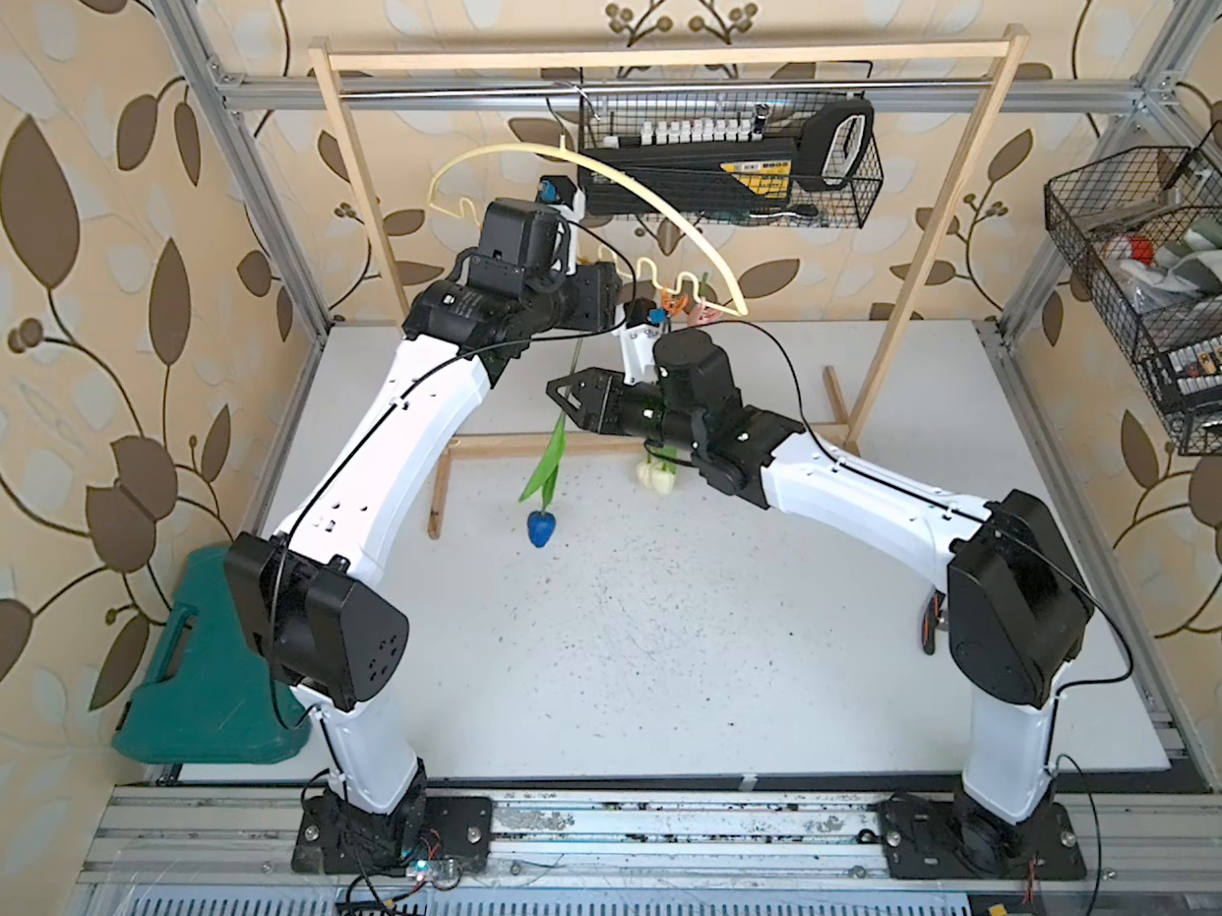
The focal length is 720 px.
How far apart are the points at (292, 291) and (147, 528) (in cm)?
47.2
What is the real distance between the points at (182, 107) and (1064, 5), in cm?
108.1
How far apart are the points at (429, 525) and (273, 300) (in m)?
0.472
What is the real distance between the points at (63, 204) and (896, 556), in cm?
84.8
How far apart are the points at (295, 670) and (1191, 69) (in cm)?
116.0
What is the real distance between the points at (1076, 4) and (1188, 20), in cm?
12.4
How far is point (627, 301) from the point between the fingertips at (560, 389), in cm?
12.9
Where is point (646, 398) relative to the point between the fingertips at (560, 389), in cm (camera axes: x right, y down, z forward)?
9.6, 1.1, -9.2
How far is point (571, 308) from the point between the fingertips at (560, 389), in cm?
15.5
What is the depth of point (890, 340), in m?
0.890
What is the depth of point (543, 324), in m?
0.648
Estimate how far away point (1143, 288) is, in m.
0.755
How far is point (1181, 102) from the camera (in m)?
0.895
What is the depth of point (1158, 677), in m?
0.911
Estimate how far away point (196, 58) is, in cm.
89.0
